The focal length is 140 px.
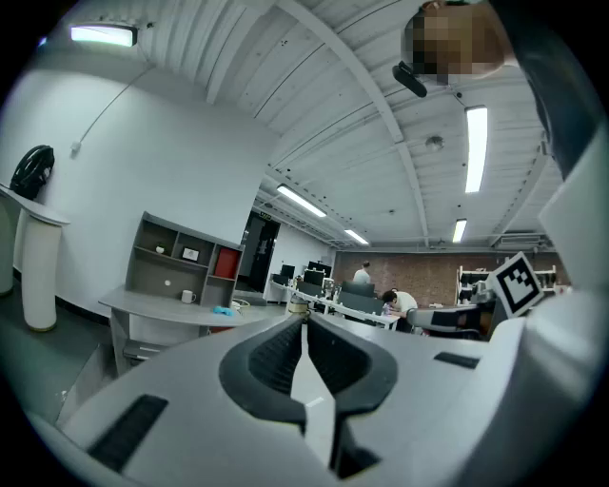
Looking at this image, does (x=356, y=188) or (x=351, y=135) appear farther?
(x=356, y=188)

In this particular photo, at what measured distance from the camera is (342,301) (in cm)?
242.4

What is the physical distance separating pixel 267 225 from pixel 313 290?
2847mm

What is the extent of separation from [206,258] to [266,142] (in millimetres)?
1578

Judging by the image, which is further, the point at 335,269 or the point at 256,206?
the point at 335,269

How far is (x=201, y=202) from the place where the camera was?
113.2 cm

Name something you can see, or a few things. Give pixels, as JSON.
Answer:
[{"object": "desk", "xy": [161, 309]}]

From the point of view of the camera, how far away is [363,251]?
5.383 m

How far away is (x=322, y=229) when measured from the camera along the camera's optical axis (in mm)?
4525

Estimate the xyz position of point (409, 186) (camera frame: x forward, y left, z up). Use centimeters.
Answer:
(208.3, -186.2, 98.1)

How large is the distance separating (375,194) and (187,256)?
3079 millimetres

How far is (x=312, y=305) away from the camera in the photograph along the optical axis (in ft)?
14.473

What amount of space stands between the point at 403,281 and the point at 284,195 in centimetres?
460.9

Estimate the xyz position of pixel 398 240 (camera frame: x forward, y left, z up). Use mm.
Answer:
(4337, -3209, 81)

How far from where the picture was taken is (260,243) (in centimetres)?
467.9

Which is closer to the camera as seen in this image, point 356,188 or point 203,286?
point 203,286

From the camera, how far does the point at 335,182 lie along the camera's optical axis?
2.557 m

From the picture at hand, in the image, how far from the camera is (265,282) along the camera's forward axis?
169.94 inches
